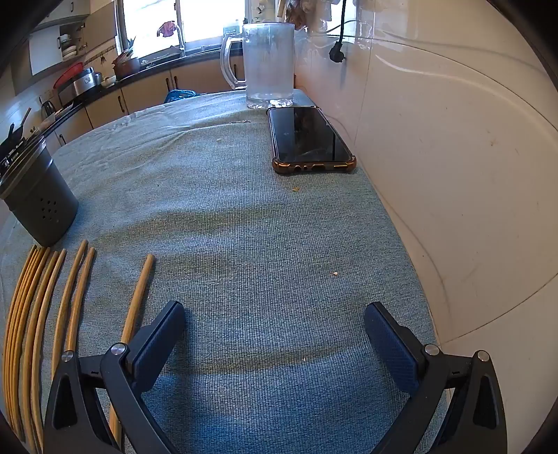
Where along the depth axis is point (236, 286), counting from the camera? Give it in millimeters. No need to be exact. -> 127
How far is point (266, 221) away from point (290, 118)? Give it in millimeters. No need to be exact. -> 183
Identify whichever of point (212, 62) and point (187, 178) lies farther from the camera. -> point (212, 62)
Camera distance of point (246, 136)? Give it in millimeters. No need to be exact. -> 241
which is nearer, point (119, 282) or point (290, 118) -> point (119, 282)
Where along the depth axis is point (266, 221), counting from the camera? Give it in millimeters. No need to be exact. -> 158
